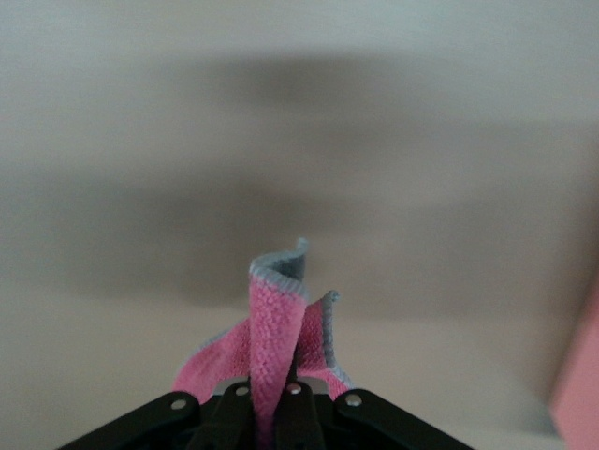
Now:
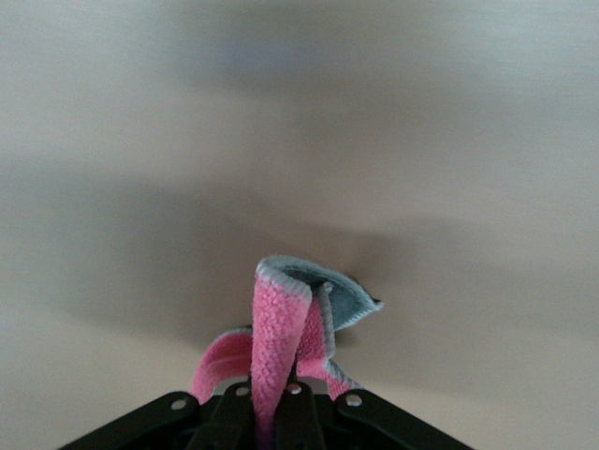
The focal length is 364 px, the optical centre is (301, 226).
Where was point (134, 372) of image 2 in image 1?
[12, 252]
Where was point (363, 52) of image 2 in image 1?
out of view
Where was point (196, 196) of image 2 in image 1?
[12, 91]
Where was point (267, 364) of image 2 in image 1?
moved
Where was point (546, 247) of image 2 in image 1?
[208, 90]
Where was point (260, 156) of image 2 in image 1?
[41, 56]
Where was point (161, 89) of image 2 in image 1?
out of view
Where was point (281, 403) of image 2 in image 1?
on the gripper
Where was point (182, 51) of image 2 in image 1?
out of view
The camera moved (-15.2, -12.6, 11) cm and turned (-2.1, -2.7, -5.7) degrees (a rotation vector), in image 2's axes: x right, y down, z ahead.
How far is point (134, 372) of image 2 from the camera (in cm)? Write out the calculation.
Same point in image 1: (12, 252)
Lens distortion: small
Without the rotation = (12, 252) rotated by (2.1, 2.7, 5.7) degrees = (39, 211)
Parallax in y = 211 - 372 = -161 px
Pixels from centre = 211 - 226 = -15 px
Depth = (focal length × move down - pixels from centre × move ahead) / parallax = (364 × (-12.6) - (-15) × 11) / (-161) = (-4586.4 - (-165)) / (-161) = -4421.4 / (-161) = 27.5 cm
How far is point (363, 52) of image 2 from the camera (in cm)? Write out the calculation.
Same point in image 1: out of view, so can't triangulate
Depth ≈ 13.8 cm
